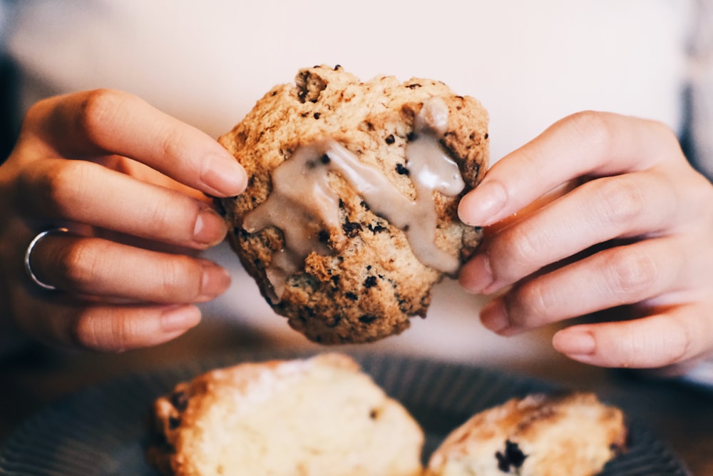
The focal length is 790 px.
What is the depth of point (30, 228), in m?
0.26
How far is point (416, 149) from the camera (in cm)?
21.7
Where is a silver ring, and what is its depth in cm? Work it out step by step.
Pixel: (30, 253)
Endpoints: (35, 283), (45, 230)
Apparent size = sqrt((45 - 35)^2 + (283 - 230)^2) = 54 px
Real size: about 1.8 cm
Depth = focal length * real size / apparent size = 790 * 1.8 / 54 = 26.3 cm
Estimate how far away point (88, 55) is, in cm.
28.3
